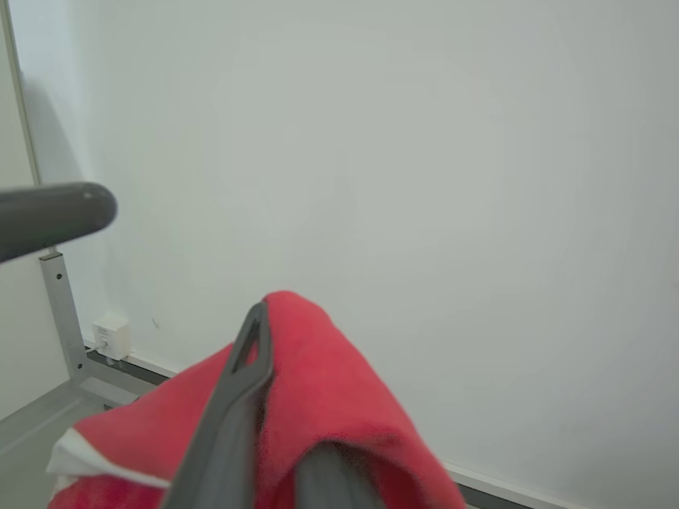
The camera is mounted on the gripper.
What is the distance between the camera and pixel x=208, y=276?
About 77.5 cm.

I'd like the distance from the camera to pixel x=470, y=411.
Roughly 64.4 cm from the viewpoint.

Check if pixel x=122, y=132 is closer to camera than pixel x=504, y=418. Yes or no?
No.

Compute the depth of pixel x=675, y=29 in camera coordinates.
It's roughly 44.8 cm from the lens.

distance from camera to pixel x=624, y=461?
Close to 57.7 cm.

